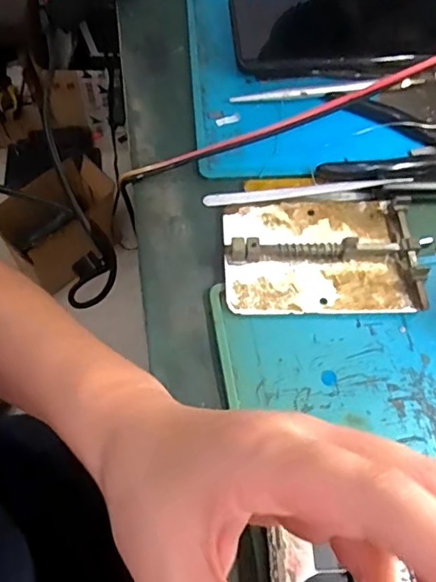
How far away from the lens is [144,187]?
351mm

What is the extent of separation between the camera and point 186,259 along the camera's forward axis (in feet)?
1.082

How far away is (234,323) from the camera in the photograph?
30.6 cm

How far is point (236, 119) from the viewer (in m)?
0.376

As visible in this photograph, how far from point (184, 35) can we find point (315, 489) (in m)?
0.371

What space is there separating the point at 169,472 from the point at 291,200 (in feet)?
0.703

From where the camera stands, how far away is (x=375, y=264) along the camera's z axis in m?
0.324

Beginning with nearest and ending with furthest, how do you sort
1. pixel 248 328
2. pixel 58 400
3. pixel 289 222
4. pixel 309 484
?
pixel 309 484, pixel 58 400, pixel 248 328, pixel 289 222

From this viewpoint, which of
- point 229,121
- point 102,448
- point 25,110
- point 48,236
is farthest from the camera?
point 25,110

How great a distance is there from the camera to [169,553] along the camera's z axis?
0.561ft

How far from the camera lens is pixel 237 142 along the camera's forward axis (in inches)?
13.35

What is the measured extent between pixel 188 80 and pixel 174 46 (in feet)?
0.123

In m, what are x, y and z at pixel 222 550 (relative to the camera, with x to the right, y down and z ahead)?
(0.001, 0.082, 0.172)

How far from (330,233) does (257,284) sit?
0.063m

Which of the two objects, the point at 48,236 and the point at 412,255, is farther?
the point at 48,236

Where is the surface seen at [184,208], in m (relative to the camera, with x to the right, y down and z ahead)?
(-0.022, -0.054, 0.345)

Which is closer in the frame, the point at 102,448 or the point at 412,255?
the point at 102,448

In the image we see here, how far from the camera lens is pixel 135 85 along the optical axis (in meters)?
0.386

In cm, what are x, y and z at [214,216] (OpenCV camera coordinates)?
(-0.2, -4.9, 34.3)

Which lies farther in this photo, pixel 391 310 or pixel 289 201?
pixel 289 201

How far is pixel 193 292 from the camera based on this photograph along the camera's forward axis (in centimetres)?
31.8

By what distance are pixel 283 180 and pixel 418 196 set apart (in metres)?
0.087

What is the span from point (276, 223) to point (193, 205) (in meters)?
0.056
